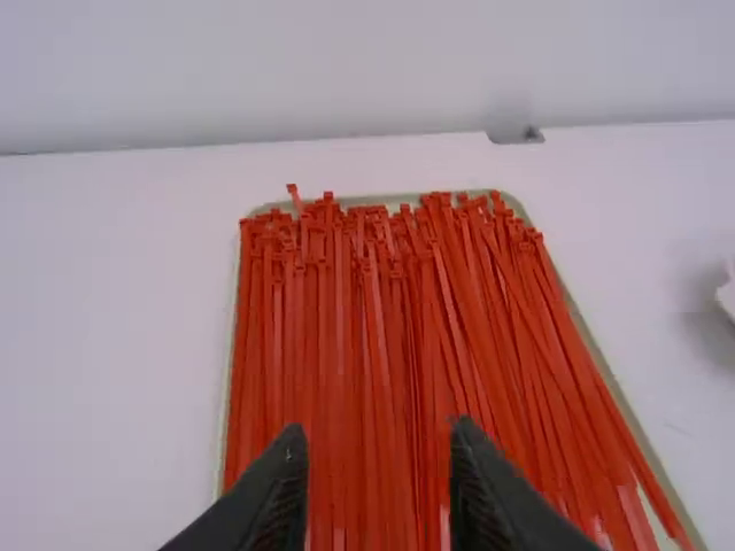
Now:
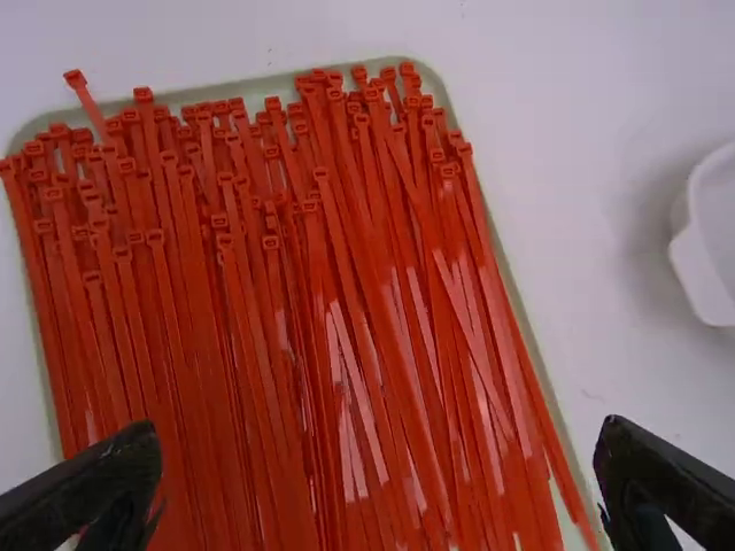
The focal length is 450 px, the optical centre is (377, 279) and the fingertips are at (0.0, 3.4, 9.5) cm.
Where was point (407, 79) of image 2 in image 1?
[495, 200]
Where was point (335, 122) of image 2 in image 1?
[445, 217]
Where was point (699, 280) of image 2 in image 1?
out of view
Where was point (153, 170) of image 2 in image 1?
[327, 230]
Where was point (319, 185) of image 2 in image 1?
[433, 247]
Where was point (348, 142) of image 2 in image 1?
[453, 228]
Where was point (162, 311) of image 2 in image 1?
[318, 305]
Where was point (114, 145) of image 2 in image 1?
[307, 216]
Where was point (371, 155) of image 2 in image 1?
[469, 236]
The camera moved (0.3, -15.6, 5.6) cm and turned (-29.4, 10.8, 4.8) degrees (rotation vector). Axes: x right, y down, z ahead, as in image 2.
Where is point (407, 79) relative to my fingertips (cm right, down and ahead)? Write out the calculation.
In image 1: (495, 200)
Lens distortion: small
Without the rotation = (495, 200) rotated by (29.4, -10.8, -4.8) degrees = (405, -91)
Parallax in y = -91 − 79 = -170 px
Pixels from centre = -91 − 279 = -370 px
Depth = (focal length × move down − pixels from centre × move ahead) ÷ parallax = (450 × (-15.6) − (-370) × 5.6) ÷ (-170) = (-7020 − (-2072)) ÷ (-170) = -4948 ÷ (-170) = 29.1 cm
Right of the camera = (x − centre x) × depth ÷ focal length = (407 − 377) × 29.1 ÷ 450 = 1.9 cm
Down from the camera = (y − centre y) × depth ÷ focal length = (79 − 279) × 29.1 ÷ 450 = -12.9 cm
Offset = (right, down, depth) − fingertips = (1.9, -12.9, 29.1) − (0.0, 3.4, 9.5) = (1.9, -16.3, 19.6) cm
If I closed now, would that point be between the fingertips? no
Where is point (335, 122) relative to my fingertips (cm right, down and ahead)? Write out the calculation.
In image 1: (445, 217)
Lens distortion: small
Without the rotation = (445, 217) rotated by (29.4, -10.8, -4.8) degrees = (346, -65)
Parallax in y = -65 − 122 = -187 px
Pixels from centre = -65 − 279 = -344 px
Depth = (focal length × move down − pixels from centre × move ahead) ÷ parallax = (450 × (-15.6) − (-344) × 5.6) ÷ (-187) = (-7020 − (-1926.4)) ÷ (-187) = -5093.6 ÷ (-187) = 27.2 cm
Right of the camera = (x − centre x) × depth ÷ focal length = (335 − 377) × 27.2 ÷ 450 = -2.5 cm
Down from the camera = (y − centre y) × depth ÷ focal length = (122 − 279) × 27.2 ÷ 450 = -9.5 cm
Offset = (right, down, depth) − fingertips = (-2.5, -9.5, 27.2) − (0.0, 3.4, 9.5) = (-2.5, -12.9, 17.7) cm
If I closed now, would that point be between the fingertips? no
